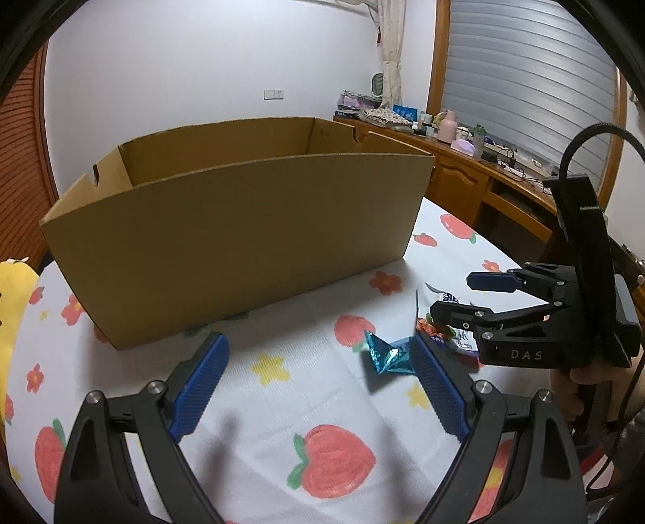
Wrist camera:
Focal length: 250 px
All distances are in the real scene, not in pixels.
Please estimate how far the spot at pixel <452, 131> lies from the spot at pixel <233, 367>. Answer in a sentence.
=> The direct distance between the spot at pixel <452, 131> and the spot at pixel <233, 367> works out to 174.5cm.
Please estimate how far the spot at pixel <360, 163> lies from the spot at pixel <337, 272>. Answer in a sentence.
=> The direct distance between the spot at pixel <360, 163> and the spot at pixel <337, 272> works out to 10.0cm.
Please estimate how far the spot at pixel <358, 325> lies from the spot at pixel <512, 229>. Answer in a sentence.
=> The direct distance between the spot at pixel <358, 325> and the spot at pixel <512, 229> works out to 153.2cm.
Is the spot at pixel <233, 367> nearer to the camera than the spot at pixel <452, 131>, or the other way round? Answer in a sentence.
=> Of the spot at pixel <452, 131> and the spot at pixel <233, 367>, the shallower in depth is the spot at pixel <233, 367>.
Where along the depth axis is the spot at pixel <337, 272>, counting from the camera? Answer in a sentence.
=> The distance from the camera to the spot at pixel <337, 272> is 22.2cm.
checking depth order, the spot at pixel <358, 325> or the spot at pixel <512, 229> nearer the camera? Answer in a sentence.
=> Comparing the spot at pixel <358, 325> and the spot at pixel <512, 229>, the smaller distance from the camera belongs to the spot at pixel <358, 325>.
